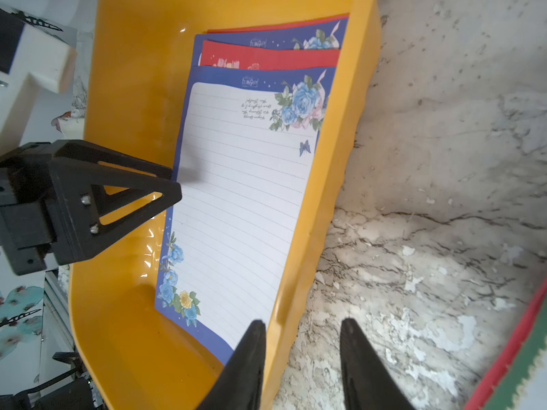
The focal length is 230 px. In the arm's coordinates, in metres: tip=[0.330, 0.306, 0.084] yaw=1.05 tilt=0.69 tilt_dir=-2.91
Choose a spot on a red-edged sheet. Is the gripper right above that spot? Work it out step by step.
Red-edged sheet: at (485, 389)
Where the gripper would land: (352, 282)
Error right in the image ~ 0.072 m
Error up in the image ~ -0.038 m
Image right, in the arm's axes = (cos(yaw), sin(yaw)) = (cos(1.05), sin(1.05)) = (0.498, 0.867)
Image up, in the arm's axes = (-sin(yaw), cos(yaw)) = (-0.867, 0.498)
Move = error right * image right + error up * image up = 0.072 * (0.498, 0.867) + (-0.038) * (-0.867, 0.498) = (0.069, 0.043) m
New position = tip + move = (0.330, 0.306) + (0.069, 0.043) = (0.399, 0.349) m
Distance to move = sqrt(0.069**2 + 0.043**2) = 0.081 m
Lined up (within 0.02 m)? 0.081 >= 0.02, so no
